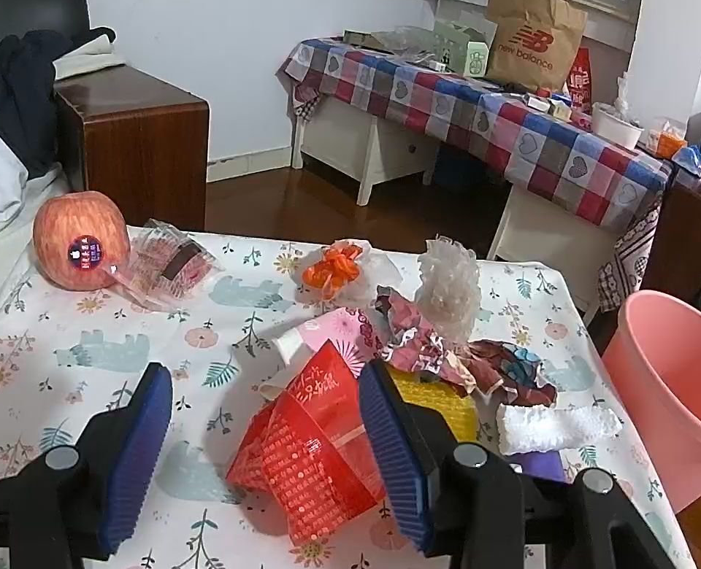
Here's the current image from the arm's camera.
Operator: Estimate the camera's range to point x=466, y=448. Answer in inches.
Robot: 3
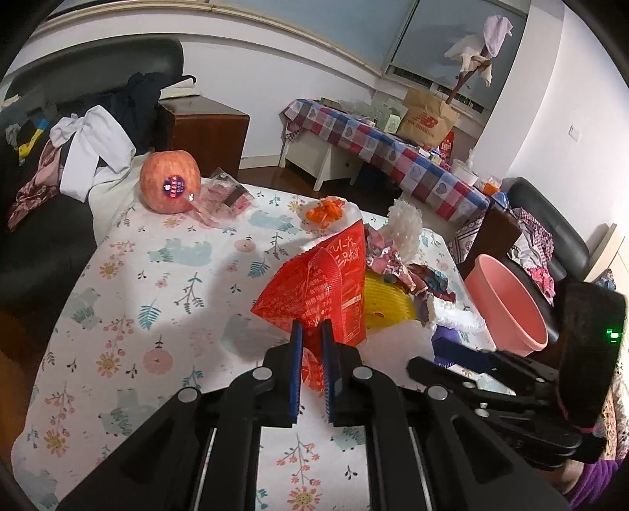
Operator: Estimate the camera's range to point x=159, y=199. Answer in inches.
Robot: 9
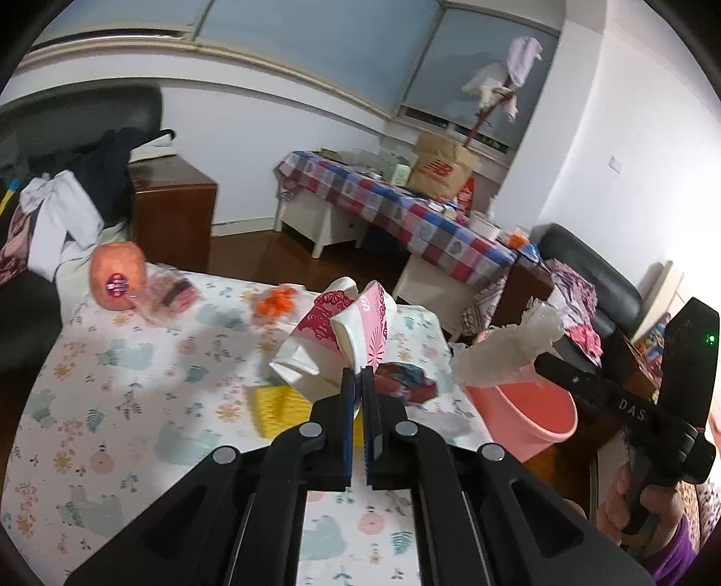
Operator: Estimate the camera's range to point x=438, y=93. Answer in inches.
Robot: 60
